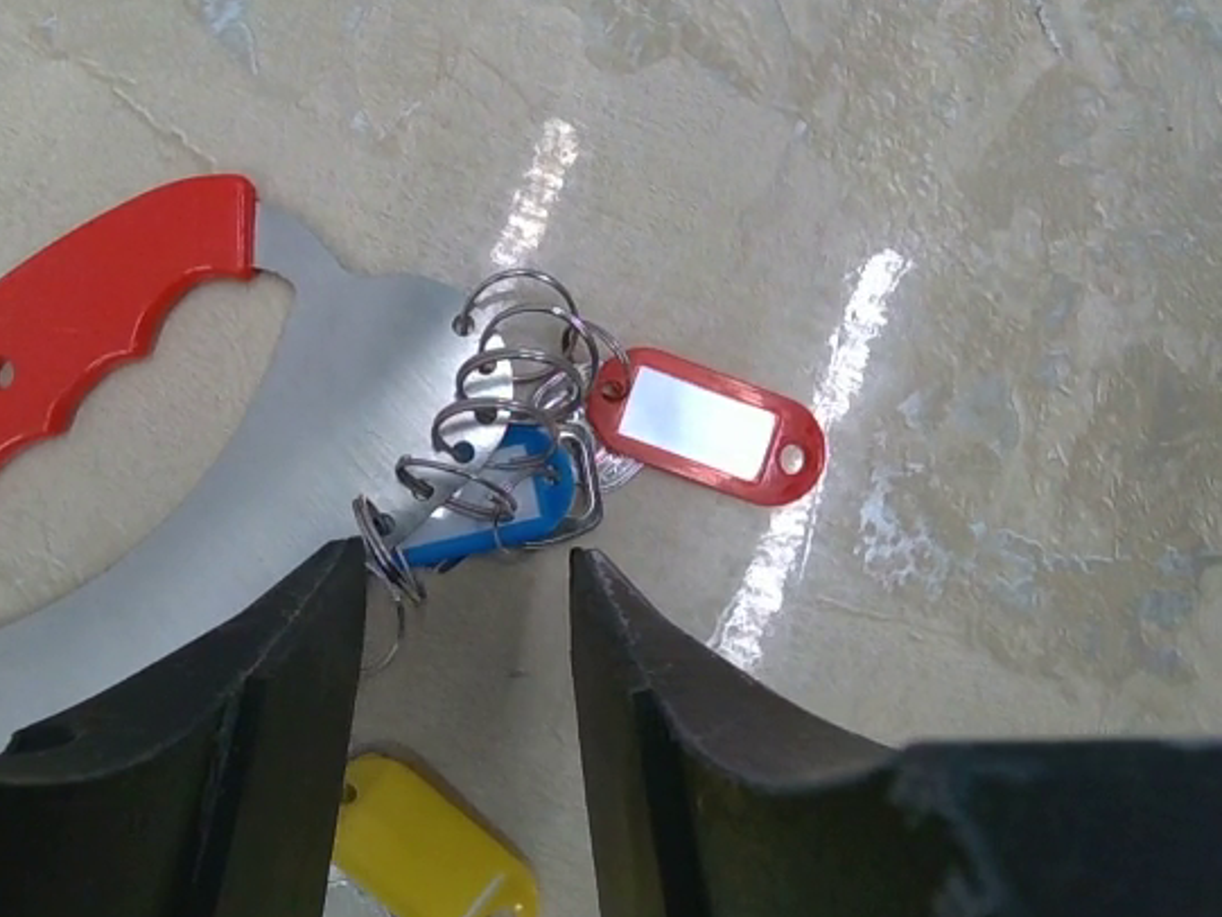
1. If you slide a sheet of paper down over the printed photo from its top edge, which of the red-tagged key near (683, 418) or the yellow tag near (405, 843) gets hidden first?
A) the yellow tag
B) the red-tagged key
B) the red-tagged key
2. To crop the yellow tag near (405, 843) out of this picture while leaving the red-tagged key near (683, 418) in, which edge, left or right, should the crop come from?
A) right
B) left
B) left
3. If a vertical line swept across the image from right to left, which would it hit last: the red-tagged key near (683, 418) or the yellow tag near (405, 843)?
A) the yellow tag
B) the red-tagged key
A) the yellow tag
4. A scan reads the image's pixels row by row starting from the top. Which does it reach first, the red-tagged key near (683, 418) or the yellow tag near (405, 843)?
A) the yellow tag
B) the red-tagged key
B) the red-tagged key
